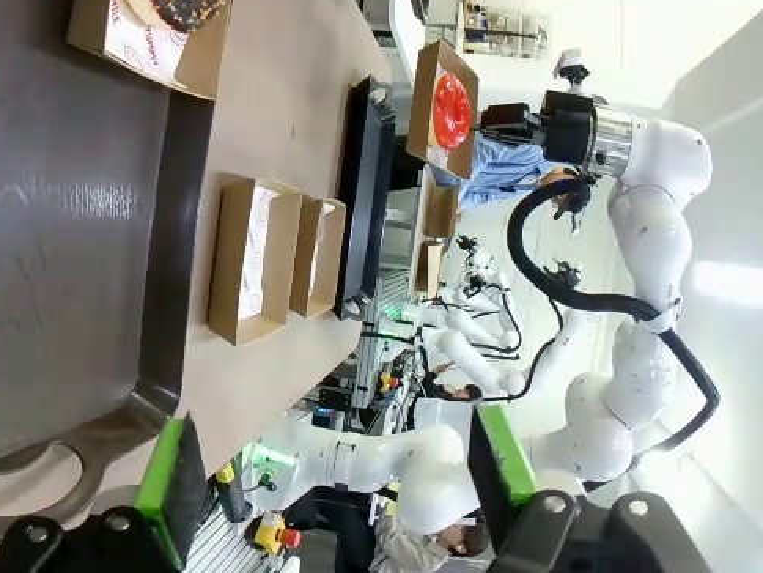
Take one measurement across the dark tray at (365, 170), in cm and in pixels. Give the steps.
Real size ≈ 40.6 cm
Edges: (349, 316), (375, 80)
Size in pixels = √((375 - 349)² + (316 - 80)²) = 237 px
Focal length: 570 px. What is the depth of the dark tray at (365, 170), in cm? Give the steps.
Distance = focal length × real size / size in pixels = 570 × 40.6 / 237 = 97.6 cm
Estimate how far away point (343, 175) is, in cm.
87.7
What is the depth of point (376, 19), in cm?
127.7
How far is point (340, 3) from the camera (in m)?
0.764
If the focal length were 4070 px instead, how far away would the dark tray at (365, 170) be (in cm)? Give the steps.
Distance = focal length × real size / size in pixels = 4070 × 40.6 / 237 = 697.2 cm
